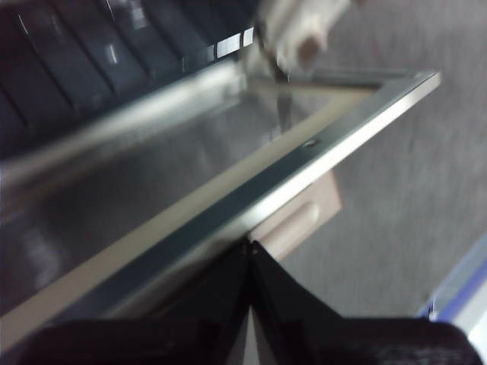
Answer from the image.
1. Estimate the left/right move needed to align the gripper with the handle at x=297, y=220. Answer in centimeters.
right 2.0
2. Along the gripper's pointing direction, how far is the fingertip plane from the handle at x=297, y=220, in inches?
1.2
